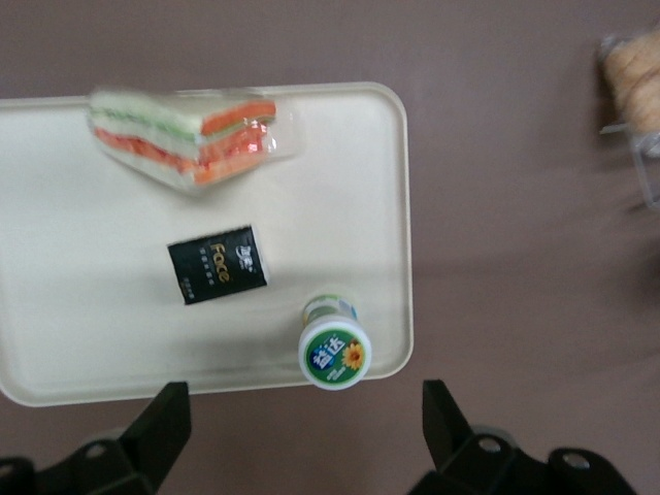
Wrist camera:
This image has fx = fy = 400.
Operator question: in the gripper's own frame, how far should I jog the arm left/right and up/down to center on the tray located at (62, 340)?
24.2 centimetres to the left; 5.9 centimetres down

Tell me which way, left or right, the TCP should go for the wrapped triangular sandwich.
Left

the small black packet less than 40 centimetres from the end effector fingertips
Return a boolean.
True

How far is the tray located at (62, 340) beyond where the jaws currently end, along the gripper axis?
20.1 centimetres

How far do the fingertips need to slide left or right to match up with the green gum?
0.9 centimetres to the right

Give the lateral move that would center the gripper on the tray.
24.2 centimetres to the left

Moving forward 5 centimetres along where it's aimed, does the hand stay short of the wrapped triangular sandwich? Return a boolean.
True

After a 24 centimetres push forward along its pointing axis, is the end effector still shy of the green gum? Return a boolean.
False

